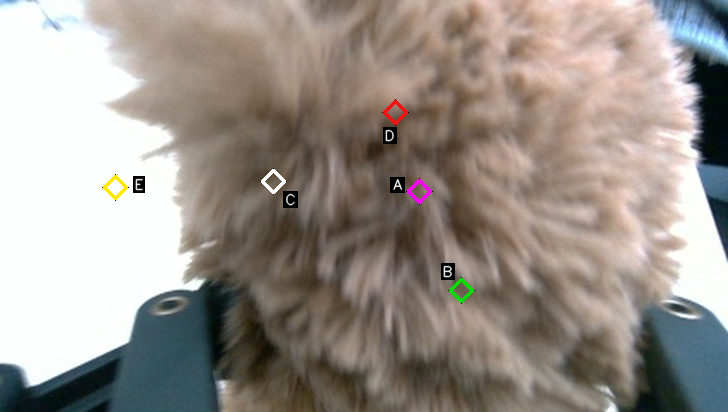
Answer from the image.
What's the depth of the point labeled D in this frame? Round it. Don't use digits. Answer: Six centimetres.
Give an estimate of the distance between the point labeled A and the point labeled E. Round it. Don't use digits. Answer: Nineteen centimetres.
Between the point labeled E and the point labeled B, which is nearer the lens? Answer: The point labeled B.
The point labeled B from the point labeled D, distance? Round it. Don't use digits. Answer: Three centimetres.
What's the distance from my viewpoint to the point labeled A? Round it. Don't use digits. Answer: Six centimetres.
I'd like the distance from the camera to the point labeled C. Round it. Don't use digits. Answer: Six centimetres.
